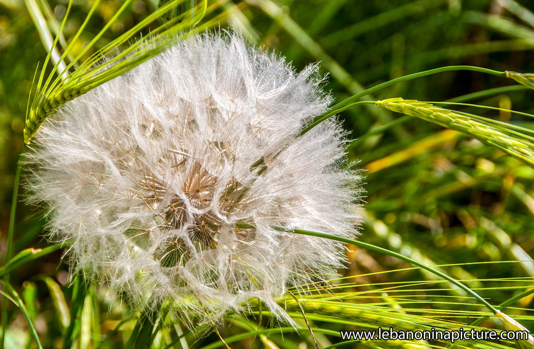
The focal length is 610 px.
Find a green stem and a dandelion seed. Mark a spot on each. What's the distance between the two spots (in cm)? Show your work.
Green stem: pixel (394, 255), depth ≈ 15.5 cm
Dandelion seed: pixel (198, 178), depth ≈ 17.3 cm
Offset in the image plane ≈ 5.5 cm
Depth offset = 17.3 − 15.5 = 1.8 cm
Distance = √(offset in the image plane² + depth offset²) = √(5.5² + 1.8²) = 5.8 cm
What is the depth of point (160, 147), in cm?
17.2
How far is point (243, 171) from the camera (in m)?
0.171
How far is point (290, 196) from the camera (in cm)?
17.6
